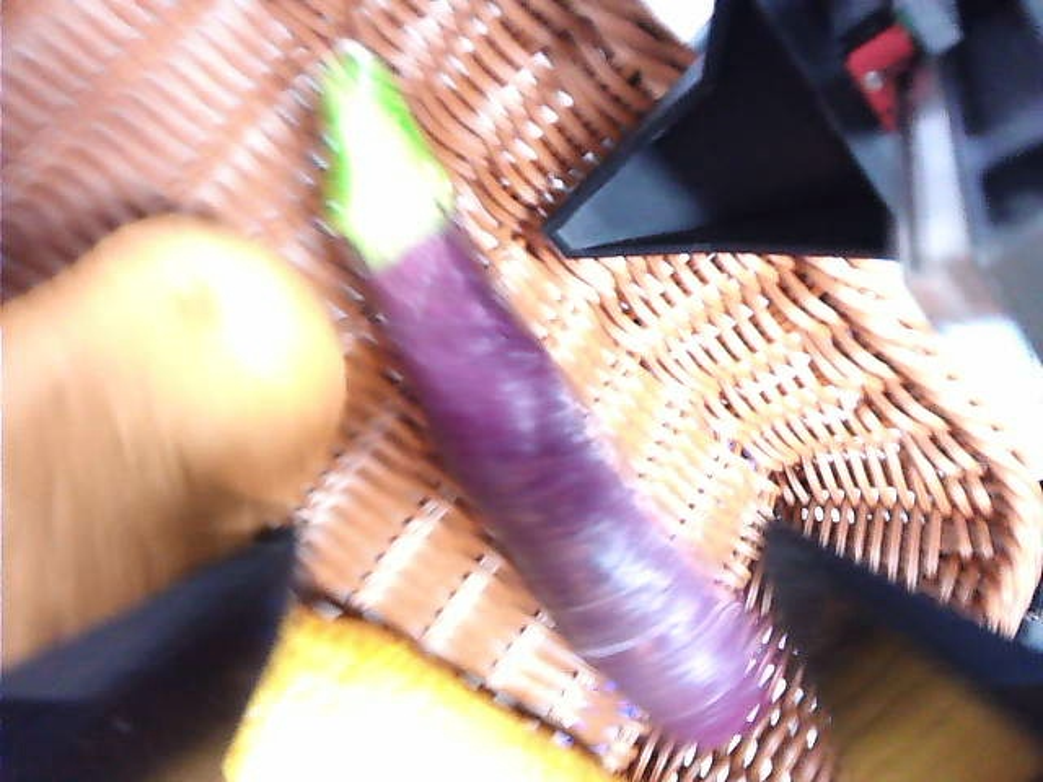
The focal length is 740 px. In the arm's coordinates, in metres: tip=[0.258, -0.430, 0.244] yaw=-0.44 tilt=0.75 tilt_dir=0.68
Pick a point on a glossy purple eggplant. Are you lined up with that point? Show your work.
Glossy purple eggplant: pixel (554, 491)
Spot straight below the gripper: (468, 559)
Error right in the image ≈ 0.022 m
Error up in the image ≈ 0.017 m
Image right, in the arm's axes = (cos(yaw), sin(yaw)) = (cos(-0.44), sin(-0.44)) = (0.905, -0.426)
Image up, in the arm's axes = (-sin(yaw), cos(yaw)) = (0.426, 0.905)
Move = error right · image right + error up · image up = 0.022 · (0.905, -0.426) + 0.017 · (0.426, 0.905) = (0.027, 0.006) m
Target = tip + move = (0.258, -0.430) + (0.027, 0.006) = (0.285, -0.424) m
Length of the move = √(0.027² + 0.006²) = 0.028 m
Lined up (within 0.02 m)? 0.028 ≥ 0.02, so no
